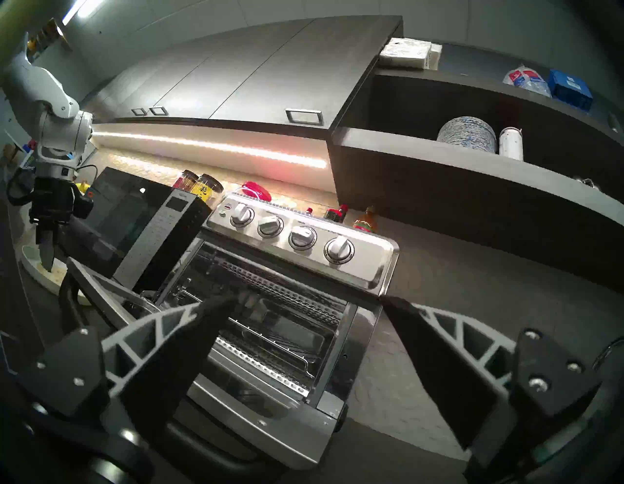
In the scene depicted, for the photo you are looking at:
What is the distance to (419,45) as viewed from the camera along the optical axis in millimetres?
761

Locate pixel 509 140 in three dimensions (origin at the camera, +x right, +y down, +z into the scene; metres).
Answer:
(0.548, -0.263, 0.559)

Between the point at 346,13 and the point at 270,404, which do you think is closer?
the point at 270,404

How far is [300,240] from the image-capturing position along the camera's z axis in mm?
412

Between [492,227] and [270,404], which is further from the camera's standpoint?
[492,227]

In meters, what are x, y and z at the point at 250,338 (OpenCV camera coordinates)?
(-0.105, 0.184, 0.414)

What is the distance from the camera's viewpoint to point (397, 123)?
0.892m

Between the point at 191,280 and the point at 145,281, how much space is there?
0.101 meters

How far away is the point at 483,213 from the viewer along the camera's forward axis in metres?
0.592

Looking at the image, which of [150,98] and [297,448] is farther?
[150,98]

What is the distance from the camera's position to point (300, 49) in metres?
0.896

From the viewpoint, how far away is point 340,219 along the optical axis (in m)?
0.654

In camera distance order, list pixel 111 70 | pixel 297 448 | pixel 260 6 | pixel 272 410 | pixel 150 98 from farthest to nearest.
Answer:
pixel 111 70 → pixel 260 6 → pixel 150 98 → pixel 272 410 → pixel 297 448

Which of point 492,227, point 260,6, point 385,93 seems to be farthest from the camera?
point 260,6

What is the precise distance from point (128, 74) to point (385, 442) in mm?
2622

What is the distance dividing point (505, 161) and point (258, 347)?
26.52 inches

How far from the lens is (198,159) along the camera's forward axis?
3.826 feet

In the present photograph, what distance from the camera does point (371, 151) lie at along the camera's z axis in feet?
1.969

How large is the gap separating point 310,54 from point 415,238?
0.804 metres

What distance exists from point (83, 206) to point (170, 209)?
181mm

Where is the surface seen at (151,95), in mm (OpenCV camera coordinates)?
(-808, -722, 1069)

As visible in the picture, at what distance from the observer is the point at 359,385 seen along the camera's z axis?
0.605m

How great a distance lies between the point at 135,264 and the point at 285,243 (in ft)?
1.084
